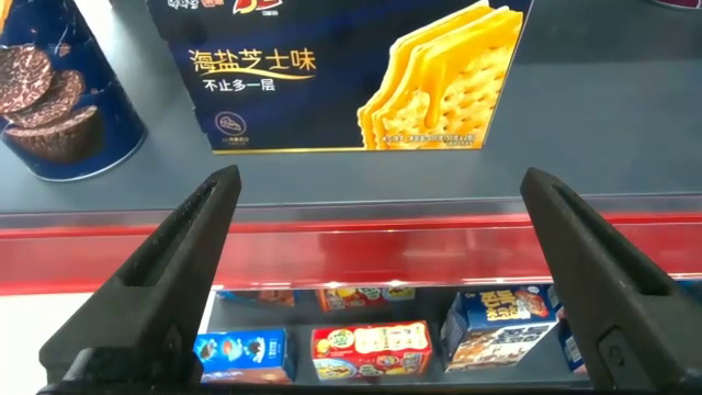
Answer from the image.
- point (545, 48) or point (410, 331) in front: Point (545, 48).
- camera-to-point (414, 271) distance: 18.9cm.
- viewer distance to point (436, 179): 19.1cm.
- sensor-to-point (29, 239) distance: 18.0cm.
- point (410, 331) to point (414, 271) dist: 28.6cm.
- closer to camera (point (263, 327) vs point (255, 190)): Point (255, 190).
